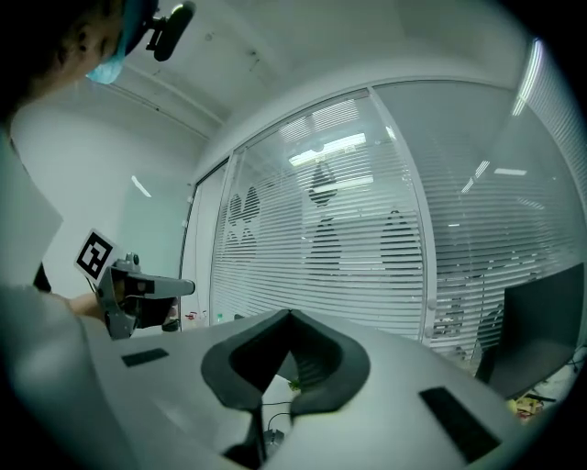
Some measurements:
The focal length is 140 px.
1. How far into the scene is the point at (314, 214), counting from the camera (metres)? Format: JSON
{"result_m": 0.634}
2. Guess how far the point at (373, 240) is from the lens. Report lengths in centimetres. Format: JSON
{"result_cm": 47.2}
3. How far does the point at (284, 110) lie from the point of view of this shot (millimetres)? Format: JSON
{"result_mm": 882}
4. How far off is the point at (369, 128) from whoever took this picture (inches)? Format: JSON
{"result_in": 21.0}
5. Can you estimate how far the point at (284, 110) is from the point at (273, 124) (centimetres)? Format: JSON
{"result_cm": 16.9}
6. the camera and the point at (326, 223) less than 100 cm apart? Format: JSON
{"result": true}
